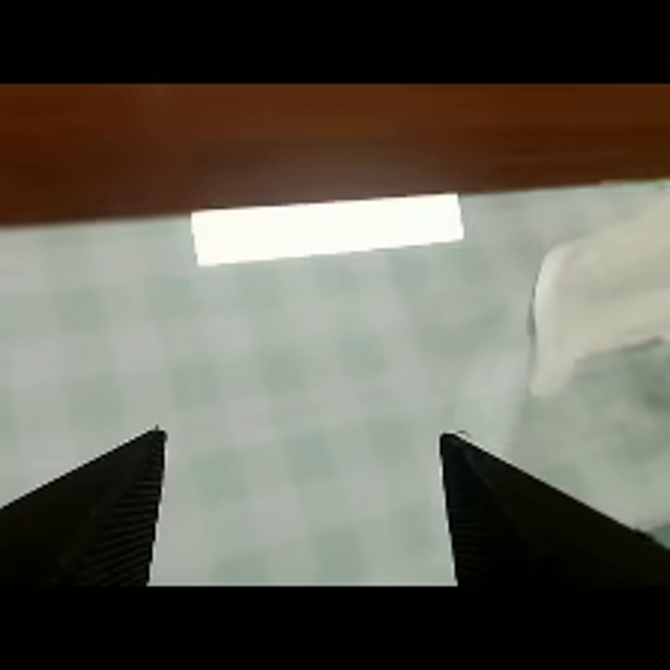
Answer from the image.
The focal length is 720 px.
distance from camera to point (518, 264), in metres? Somewhere near 0.711 metres.
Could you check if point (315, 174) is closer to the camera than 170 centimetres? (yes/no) yes
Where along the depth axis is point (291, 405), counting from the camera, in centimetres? It's roughly 57.6 centimetres from the lens.
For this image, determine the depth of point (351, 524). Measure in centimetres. 55.3 centimetres from the camera.
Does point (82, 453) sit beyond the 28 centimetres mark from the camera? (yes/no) yes
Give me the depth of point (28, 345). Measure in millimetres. 526 millimetres from the camera.
